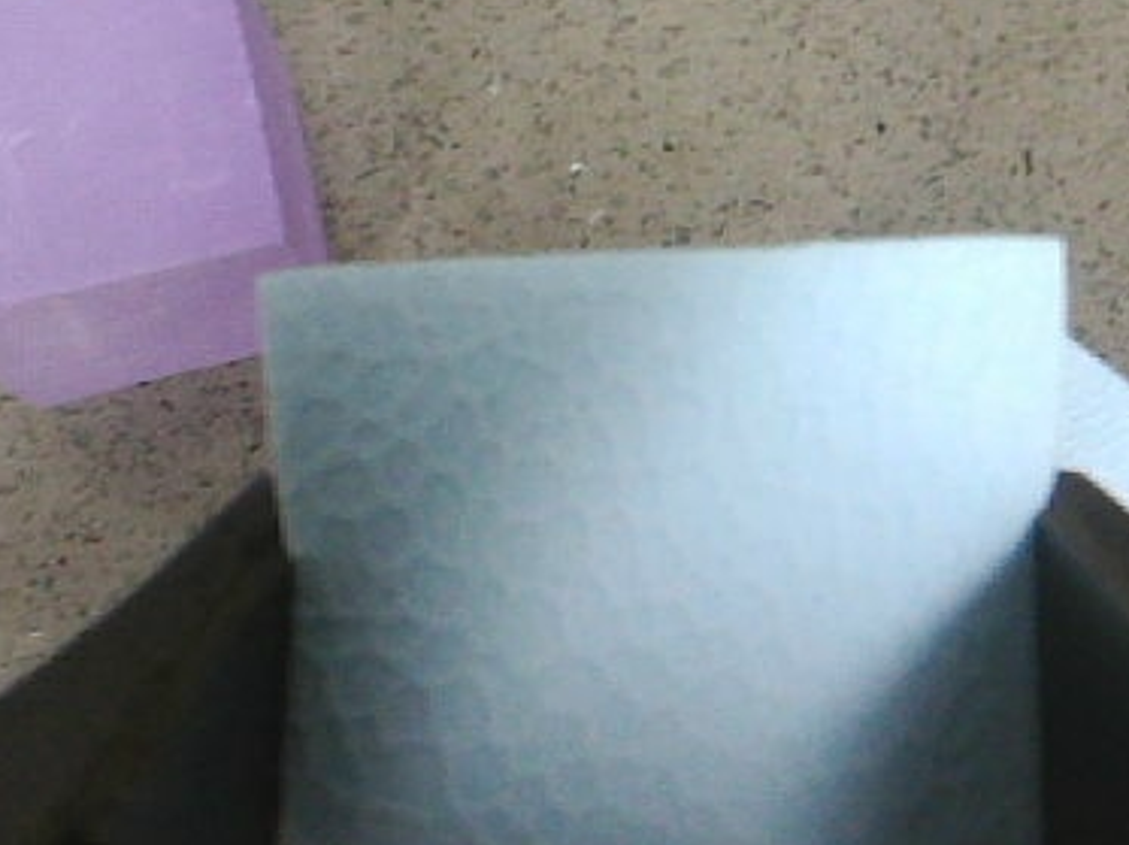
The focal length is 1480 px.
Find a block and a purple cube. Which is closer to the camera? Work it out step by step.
Block: at (661, 676), depth ≈ 10.0 cm
Purple cube: at (98, 159), depth ≈ 24.3 cm
Comparison: 10.0 < 24.3
Answer: block
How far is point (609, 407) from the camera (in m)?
0.100
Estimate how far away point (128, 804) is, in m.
0.075
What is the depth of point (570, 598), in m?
0.100
